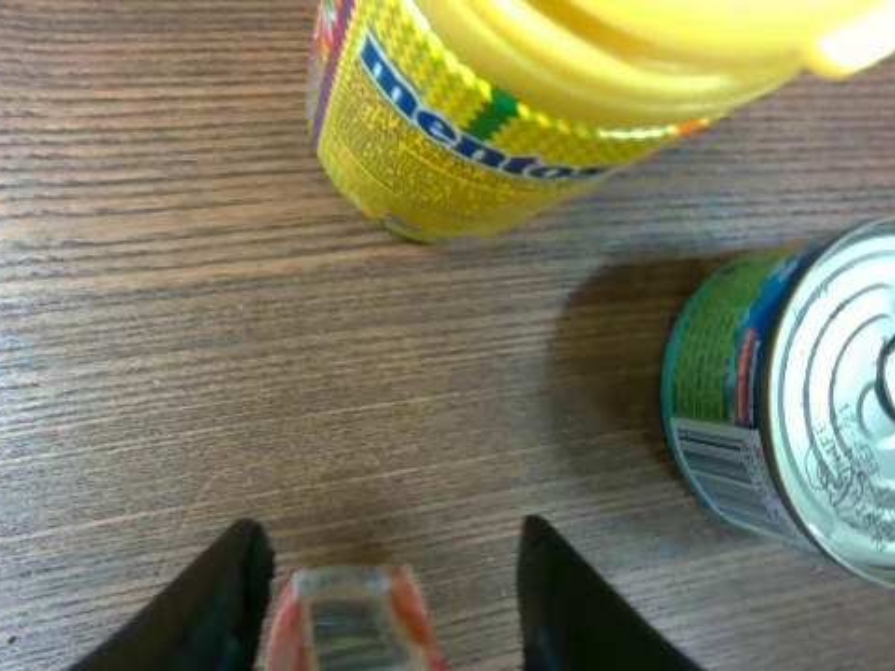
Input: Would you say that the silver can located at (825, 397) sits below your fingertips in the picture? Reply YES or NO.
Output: NO.
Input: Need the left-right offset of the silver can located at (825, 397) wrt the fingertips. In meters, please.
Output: 0.088 m right or so.
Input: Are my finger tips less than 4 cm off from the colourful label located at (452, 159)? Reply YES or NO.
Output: NO
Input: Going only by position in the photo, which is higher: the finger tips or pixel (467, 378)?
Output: In the photo, pixel (467, 378) appears higher than the finger tips.
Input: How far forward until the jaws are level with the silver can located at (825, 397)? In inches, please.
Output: That'd be 1.3 in.
